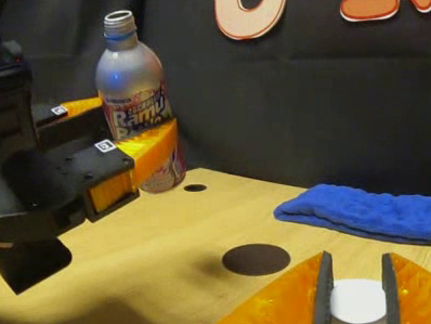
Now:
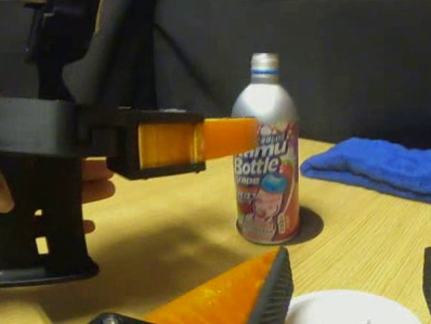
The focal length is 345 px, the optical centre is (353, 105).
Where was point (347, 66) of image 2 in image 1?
[311, 122]
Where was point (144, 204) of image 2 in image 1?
[142, 246]
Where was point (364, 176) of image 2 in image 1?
[326, 219]
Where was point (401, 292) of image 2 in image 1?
hidden
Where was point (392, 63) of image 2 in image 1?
[349, 119]
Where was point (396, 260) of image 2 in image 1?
hidden
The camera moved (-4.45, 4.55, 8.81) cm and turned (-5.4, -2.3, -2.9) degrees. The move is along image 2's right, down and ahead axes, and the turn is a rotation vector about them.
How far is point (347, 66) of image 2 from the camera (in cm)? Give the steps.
In image 1: (311, 122)
Lens distortion: too large to triangulate
Depth by eye: about 59.0 cm
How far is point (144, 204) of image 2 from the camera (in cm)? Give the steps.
In image 1: (142, 246)
Lens distortion: too large to triangulate
Depth by eye: about 35.3 cm
